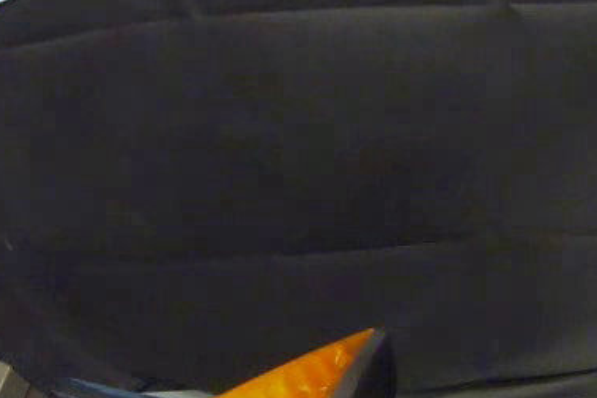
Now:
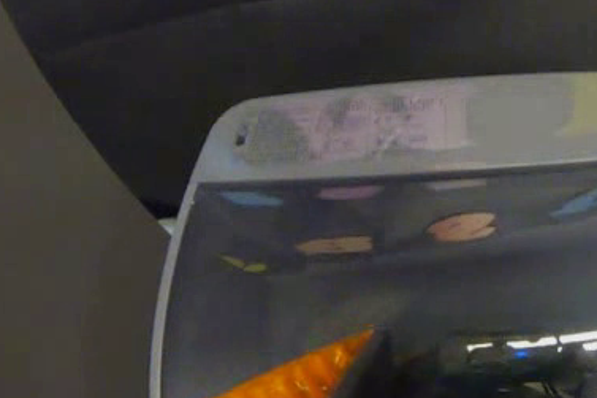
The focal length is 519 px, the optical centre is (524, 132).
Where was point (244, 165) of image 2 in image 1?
out of view
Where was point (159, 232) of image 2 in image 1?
out of view
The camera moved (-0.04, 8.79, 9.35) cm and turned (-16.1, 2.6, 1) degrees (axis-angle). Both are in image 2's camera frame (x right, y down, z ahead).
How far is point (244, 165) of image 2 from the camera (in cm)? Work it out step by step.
Match in image 1: out of view, so can't triangulate
Depth ≈ 27.8 cm
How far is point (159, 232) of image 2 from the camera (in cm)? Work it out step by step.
Match in image 1: out of view, so can't triangulate
Depth ≈ 26.2 cm
